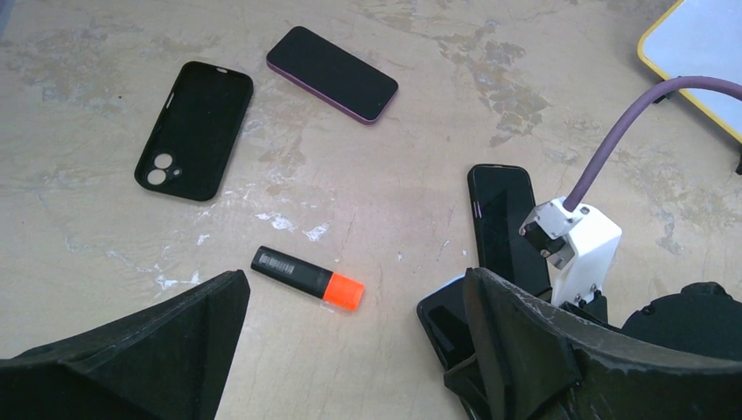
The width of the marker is 1.0 inches.
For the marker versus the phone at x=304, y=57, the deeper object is the phone.
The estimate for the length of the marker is 4.1 inches.
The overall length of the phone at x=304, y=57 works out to 5.7 inches.
